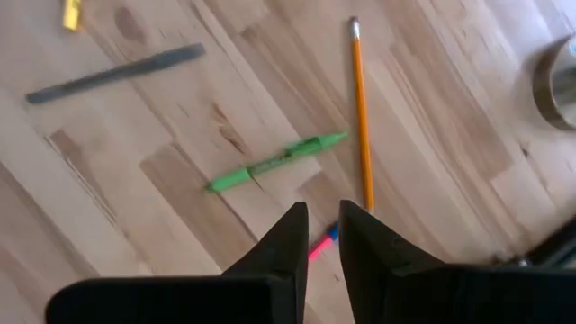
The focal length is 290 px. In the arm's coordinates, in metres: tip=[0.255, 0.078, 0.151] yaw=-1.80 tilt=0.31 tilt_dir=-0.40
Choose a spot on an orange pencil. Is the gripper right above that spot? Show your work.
Orange pencil: at (361, 112)
Going straight down, the gripper lands at: (295, 173)
Offset right in the image ≈ 0.062 m
Offset up in the image ≈ 0.057 m
Image right, in the arm's axes = (cos(yaw), sin(yaw)) = (cos(-1.80), sin(-1.80)) = (-0.227, -0.974)
Image up, in the arm's axes = (-sin(yaw), cos(yaw)) = (0.974, -0.227)
Move = offset right × image right + offset up × image up = 0.062 × (-0.227, -0.974) + 0.057 × (0.974, -0.227) = (0.041, -0.073) m
New position = tip + move = (0.255, 0.078) + (0.041, -0.073) = (0.296, 0.005) m
Length of the move = √(0.041² + (-0.073)²) = 0.084 m
Lined up (within 0.02 m)? 0.084 ≥ 0.02, so no
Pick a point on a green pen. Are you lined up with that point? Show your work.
Green pen: at (274, 163)
Going straight down, the gripper lands at: (295, 173)
Offset right in the image ≈ -0.020 m
Offset up in the image ≈ 0.010 m
Image right, in the arm's axes = (cos(yaw), sin(yaw)) = (cos(-1.80), sin(-1.80)) = (-0.227, -0.974)
Image up, in the arm's axes = (-sin(yaw), cos(yaw)) = (0.974, -0.227)
Move = offset right × image right + offset up × image up = -0.020 × (-0.227, -0.974) + 0.010 × (0.974, -0.227) = (0.014, 0.017) m
New position = tip + move = (0.255, 0.078) + (0.014, 0.017) = (0.269, 0.095) m
Length of the move = √(0.014² + 0.017²) = 0.022 m
Lined up (within 0.02 m)? 0.022 ≥ 0.02, so no
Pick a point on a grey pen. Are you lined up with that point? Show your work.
Grey pen: at (115, 74)
Going straight down, the gripper lands at: (295, 173)
Offset right in the image ≈ -0.158 m
Offset up in the image ≈ 0.087 m
Image right, in the arm's axes = (cos(yaw), sin(yaw)) = (cos(-1.80), sin(-1.80)) = (-0.227, -0.974)
Image up, in the arm's axes = (-sin(yaw), cos(yaw)) = (0.974, -0.227)
Move = offset right × image right + offset up × image up = -0.158 × (-0.227, -0.974) + 0.087 × (0.974, -0.227) = (0.121, 0.134) m
New position = tip + move = (0.255, 0.078) + (0.121, 0.134) = (0.376, 0.212) m
Length of the move = √(0.121² + 0.134²) = 0.181 m
Lined up (within 0.02 m)? 0.181 ≥ 0.02, so no
